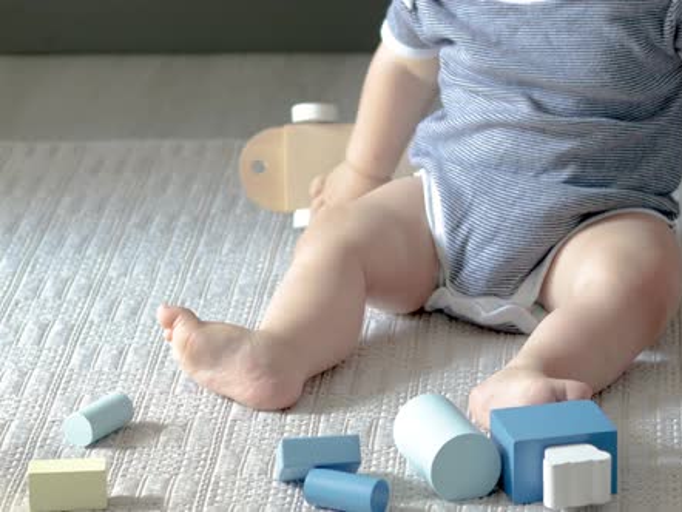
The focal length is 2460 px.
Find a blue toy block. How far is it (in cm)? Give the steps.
Location: (543, 435)
Edges: (502, 457), (611, 421)
Size in pixels = √((611 - 502)² + (457 - 421)²) = 115 px
True size ≈ 7.5 cm
Distance = focal length × true size / size in pixels = 2460 × 7.5 / 115 = 160.4 cm
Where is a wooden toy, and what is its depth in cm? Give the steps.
Location: (295, 158)
Edges: (247, 195), (349, 124)
Size in pixels = √((349 - 247)² + (195 - 124)²) = 124 px
True size ≈ 10.4 cm
Distance = focal length × true size / size in pixels = 2460 × 10.4 / 124 = 206.3 cm
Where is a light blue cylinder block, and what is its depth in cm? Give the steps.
Location: (446, 448)
Edges: (403, 406), (489, 492)
Size in pixels = √((489 - 403)² + (492 - 406)²) = 122 px
True size ≈ 8.0 cm
Distance = focal length × true size / size in pixels = 2460 × 8.0 / 122 = 161.3 cm
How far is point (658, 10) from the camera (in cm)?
182.7
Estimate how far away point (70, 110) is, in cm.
244.0
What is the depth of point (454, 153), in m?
1.904
